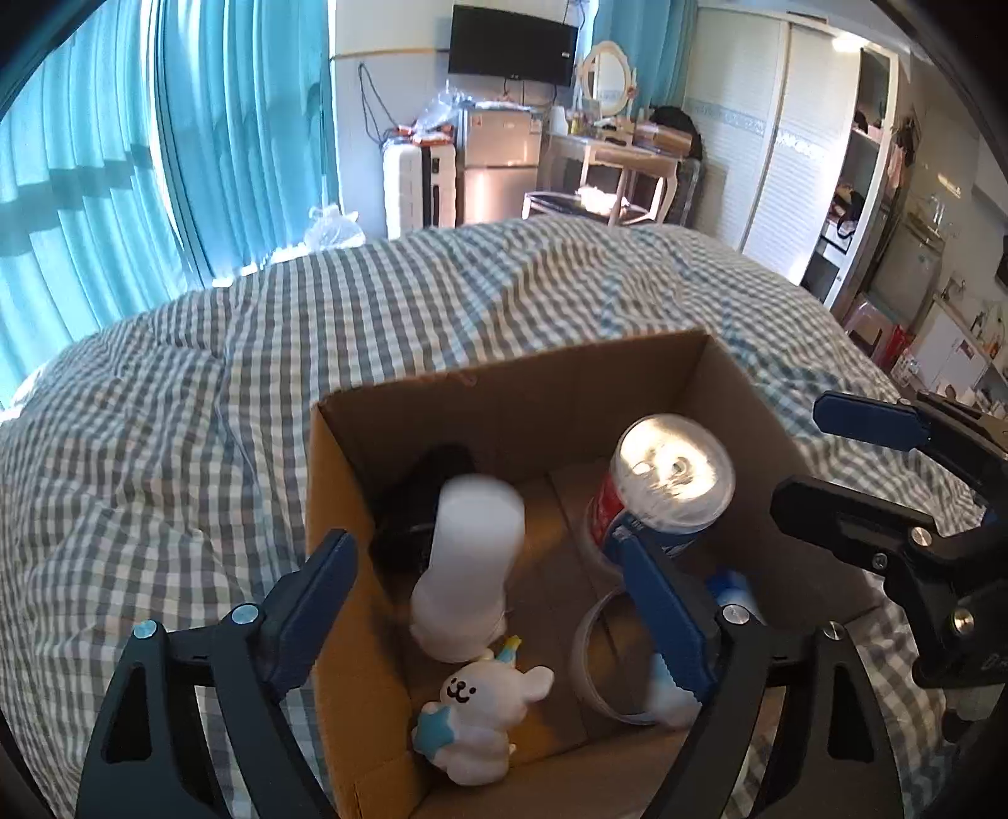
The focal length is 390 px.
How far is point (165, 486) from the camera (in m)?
0.207
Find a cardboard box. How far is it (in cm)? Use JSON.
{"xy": [540, 422], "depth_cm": 21.7}
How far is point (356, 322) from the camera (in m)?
0.347
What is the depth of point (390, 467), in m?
0.205
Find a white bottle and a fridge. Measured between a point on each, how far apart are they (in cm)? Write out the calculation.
White bottle: pixel (457, 607), depth ≈ 15.2 cm
Fridge: pixel (498, 140), depth ≈ 143.9 cm
Offset in the image plane ≈ 143.6 cm
Depth offset = 143.9 - 15.2 = 128.7 cm
Straight-line distance = √(offset in the image plane² + depth offset²) = √(143.6² + 128.7²) = 192.8 cm
